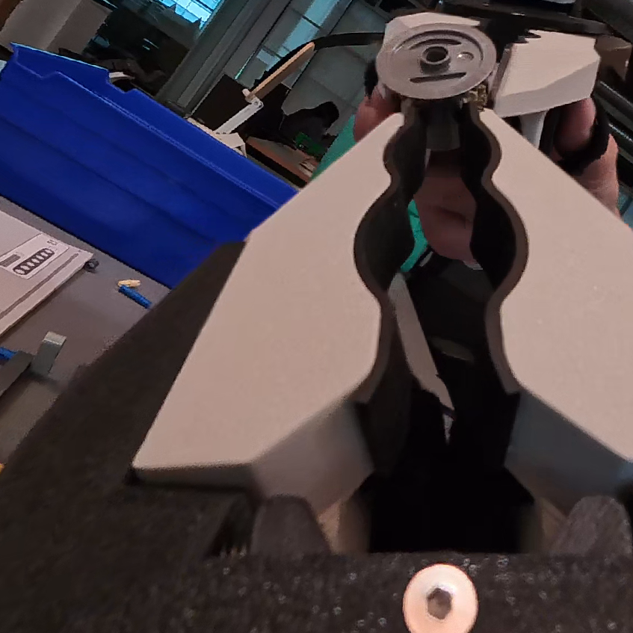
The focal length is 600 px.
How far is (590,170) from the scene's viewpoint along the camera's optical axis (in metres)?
0.22

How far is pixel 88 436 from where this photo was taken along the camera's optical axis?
7.9 centimetres

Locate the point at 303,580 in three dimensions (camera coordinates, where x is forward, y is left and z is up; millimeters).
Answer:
(59, 0, -21)

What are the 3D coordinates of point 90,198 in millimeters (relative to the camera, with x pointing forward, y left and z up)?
(501, 166, 98)

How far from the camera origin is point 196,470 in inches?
2.87

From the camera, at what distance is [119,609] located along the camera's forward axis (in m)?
0.06

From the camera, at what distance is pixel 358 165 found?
11.1 cm

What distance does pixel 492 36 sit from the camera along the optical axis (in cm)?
21.8

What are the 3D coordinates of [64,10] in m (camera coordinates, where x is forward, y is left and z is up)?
(4.898, 1.950, 2.474)

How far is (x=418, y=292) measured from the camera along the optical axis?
156.2 centimetres

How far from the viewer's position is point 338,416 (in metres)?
0.07

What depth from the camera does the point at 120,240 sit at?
20.23 inches
